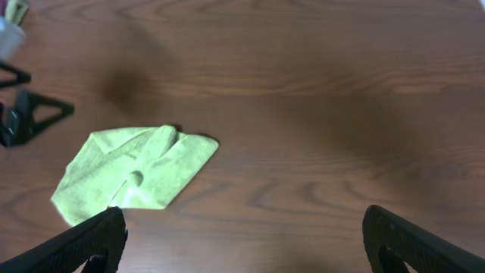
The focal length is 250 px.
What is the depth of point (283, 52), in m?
0.55
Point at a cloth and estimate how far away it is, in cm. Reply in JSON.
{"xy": [133, 166], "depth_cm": 43.6}
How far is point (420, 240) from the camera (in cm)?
6.5
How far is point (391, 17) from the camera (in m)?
0.58
